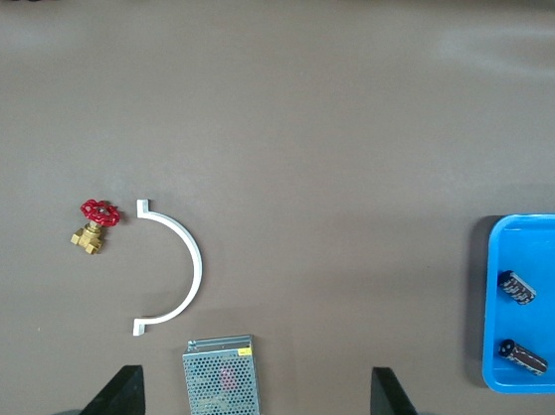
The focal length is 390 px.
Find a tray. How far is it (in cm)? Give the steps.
Location: (489, 299)
Opposite edges: (539, 214), (539, 393)
Size in pixels = 393 − 214 = 179 px
Real size ≈ 26.4 cm
Distance from the camera = focal length × real size ÷ size in pixels = 390 × 26.4 ÷ 179 = 57.5 cm
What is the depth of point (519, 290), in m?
0.550
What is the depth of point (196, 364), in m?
0.546
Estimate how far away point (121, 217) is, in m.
0.562
